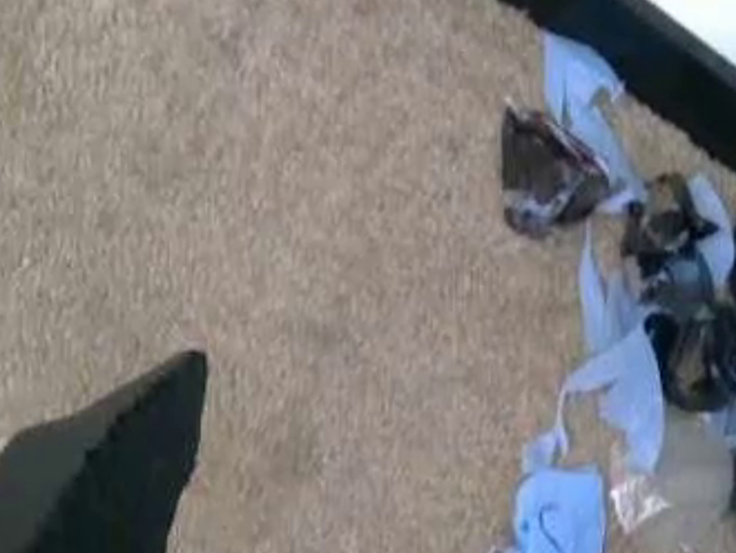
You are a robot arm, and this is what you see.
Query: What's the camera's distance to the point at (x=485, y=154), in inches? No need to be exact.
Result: 17
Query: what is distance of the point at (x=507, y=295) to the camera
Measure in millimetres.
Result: 404
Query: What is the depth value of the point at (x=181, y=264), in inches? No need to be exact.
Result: 15
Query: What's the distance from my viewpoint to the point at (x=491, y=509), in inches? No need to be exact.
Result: 15
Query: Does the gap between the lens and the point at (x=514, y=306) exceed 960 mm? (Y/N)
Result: N
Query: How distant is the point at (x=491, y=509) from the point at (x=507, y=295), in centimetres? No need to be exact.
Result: 9
